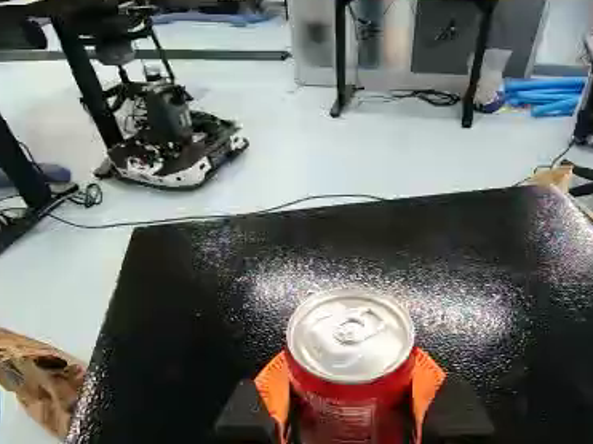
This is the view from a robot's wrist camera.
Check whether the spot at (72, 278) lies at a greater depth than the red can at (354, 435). yes
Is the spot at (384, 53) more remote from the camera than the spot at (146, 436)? yes
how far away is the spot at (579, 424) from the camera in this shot 200mm
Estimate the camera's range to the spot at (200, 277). 350mm
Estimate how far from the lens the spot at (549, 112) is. 2557mm
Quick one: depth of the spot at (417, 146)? 2345mm
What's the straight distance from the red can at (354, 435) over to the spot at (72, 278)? 1718mm
